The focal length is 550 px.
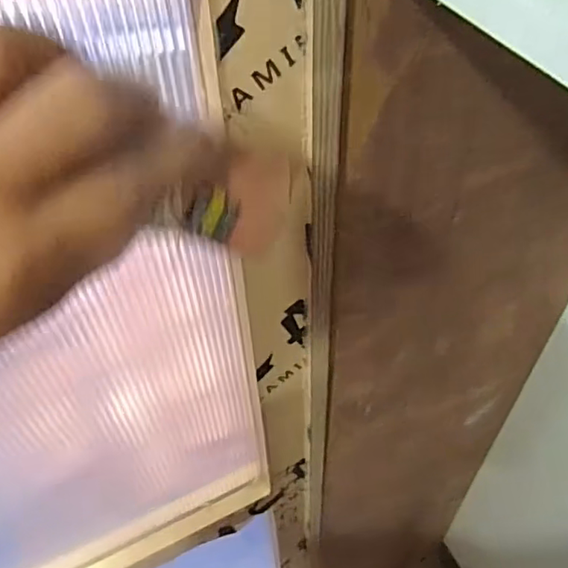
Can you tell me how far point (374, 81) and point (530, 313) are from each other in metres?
0.444

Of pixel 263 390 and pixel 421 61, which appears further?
pixel 263 390

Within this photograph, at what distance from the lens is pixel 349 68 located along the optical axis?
0.320 meters

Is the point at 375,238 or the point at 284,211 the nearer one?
the point at 284,211

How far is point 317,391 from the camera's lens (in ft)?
1.838

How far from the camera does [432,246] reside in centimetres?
47.3

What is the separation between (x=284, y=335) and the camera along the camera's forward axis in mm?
489

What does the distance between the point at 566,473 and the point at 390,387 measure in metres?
0.428

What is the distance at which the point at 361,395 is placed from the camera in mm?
617

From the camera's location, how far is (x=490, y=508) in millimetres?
1106

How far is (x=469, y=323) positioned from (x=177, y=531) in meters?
0.424

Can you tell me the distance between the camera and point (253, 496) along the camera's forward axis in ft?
2.315

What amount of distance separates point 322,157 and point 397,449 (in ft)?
1.808

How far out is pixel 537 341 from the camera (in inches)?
29.35

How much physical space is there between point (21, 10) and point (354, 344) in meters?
0.379

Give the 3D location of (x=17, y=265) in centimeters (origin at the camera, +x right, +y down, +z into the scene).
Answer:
(-7.7, -0.5, 17.9)

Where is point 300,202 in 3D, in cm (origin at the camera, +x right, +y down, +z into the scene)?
(1.5, -5.5, 38.0)

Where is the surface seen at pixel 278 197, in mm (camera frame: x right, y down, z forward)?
(0, -57, 376)

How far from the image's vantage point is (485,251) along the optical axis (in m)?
0.528

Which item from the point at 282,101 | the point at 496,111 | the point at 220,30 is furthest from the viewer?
the point at 496,111

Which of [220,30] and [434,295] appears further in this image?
[434,295]

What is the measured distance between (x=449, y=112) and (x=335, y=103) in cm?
9.4

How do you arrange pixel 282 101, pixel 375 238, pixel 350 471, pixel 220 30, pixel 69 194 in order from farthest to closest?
pixel 350 471
pixel 375 238
pixel 282 101
pixel 220 30
pixel 69 194
